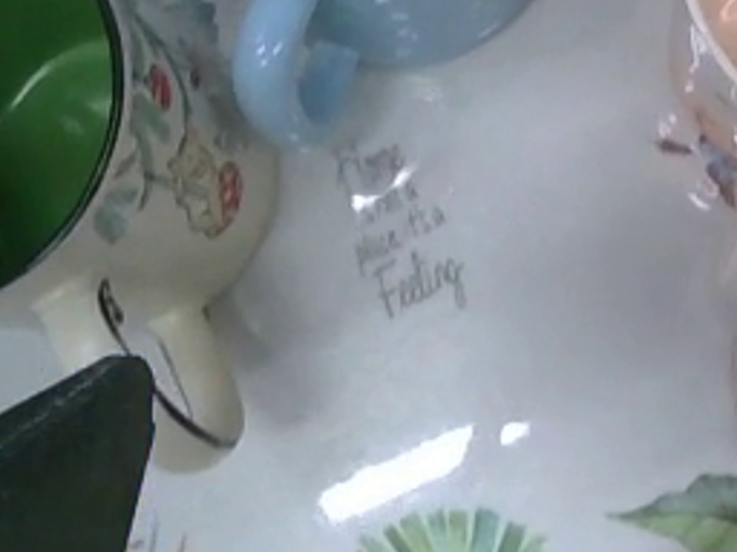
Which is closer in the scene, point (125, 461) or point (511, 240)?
point (125, 461)

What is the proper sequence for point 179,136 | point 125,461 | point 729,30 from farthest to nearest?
point 729,30 > point 179,136 > point 125,461

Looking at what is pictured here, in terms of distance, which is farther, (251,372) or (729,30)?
(251,372)

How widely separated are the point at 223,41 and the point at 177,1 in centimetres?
2.3

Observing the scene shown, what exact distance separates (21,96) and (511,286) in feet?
0.561

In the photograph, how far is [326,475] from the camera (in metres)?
0.358

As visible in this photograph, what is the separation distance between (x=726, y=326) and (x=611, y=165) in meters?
0.061

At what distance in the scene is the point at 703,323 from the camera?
33.5 centimetres

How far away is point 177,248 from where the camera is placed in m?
0.311

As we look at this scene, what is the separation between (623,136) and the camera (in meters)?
0.345

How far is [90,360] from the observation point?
0.275 metres

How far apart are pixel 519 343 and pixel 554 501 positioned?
0.049m

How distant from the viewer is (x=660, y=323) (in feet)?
1.110

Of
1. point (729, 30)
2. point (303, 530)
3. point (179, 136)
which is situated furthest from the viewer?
point (303, 530)

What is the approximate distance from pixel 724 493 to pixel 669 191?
3.67 inches

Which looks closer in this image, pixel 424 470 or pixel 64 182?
pixel 424 470

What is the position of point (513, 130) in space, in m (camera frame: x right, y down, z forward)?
(0.047, -0.046, 0.353)

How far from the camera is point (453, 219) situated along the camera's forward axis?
1.165 feet

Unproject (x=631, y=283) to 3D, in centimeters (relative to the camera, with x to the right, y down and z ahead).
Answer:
(8.2, 0.2, 34.1)

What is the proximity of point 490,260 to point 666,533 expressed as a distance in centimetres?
9.9

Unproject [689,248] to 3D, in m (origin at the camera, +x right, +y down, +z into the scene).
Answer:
(0.099, -0.008, 0.338)

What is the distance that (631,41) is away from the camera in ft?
1.138

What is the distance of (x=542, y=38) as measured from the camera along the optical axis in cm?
35.3
